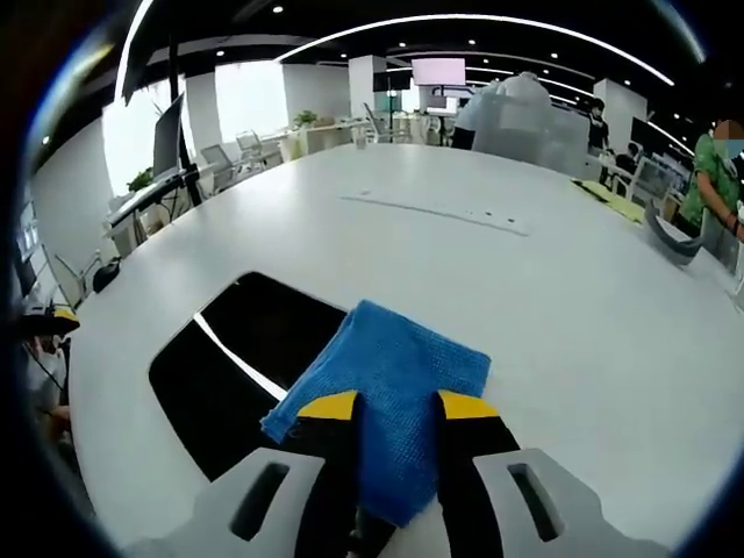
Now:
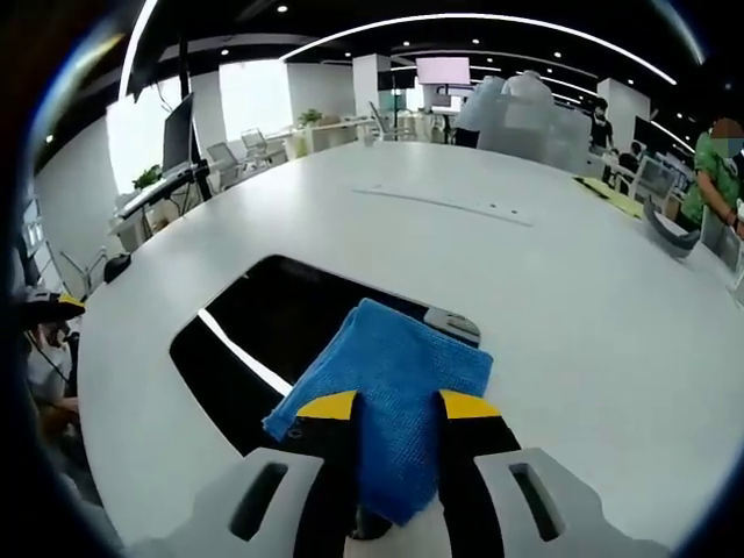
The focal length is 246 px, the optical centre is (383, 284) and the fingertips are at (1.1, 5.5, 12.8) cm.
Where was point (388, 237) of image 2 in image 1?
[377, 250]
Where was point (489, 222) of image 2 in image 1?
[484, 231]
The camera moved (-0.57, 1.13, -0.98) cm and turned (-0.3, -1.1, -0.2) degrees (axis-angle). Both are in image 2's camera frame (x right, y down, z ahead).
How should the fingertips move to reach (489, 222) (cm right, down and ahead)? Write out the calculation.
In image 1: (484, 231)
Lens distortion: small
Without the rotation = (484, 231) rotated by (0.3, 1.1, 0.2) degrees = (490, 230)
Parallax in y = 230 - 222 = 8 px, too small to triangulate
Depth by eye ≈ 30.5 cm
Right of the camera ≈ 14.6 cm
Down from the camera ≈ -8.5 cm
From the fingertips = (right, down, depth) - fingertips = (14.6, -8.5, 30.5) - (1.1, 5.5, 12.8) = (13.5, -14.0, 17.7) cm
Is that point where the fingertips would close? no
